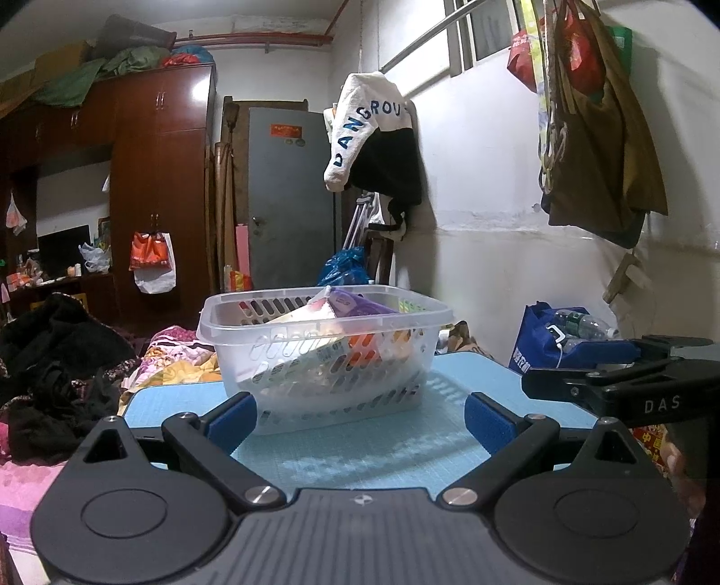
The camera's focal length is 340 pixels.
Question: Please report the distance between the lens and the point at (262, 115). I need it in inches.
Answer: 90.8

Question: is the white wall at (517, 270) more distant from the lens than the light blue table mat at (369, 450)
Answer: yes

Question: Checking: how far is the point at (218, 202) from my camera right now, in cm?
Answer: 240.2

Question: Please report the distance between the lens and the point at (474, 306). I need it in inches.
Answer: 48.6

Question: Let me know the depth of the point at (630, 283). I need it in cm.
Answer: 61.2

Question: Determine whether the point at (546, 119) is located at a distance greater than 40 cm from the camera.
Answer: yes

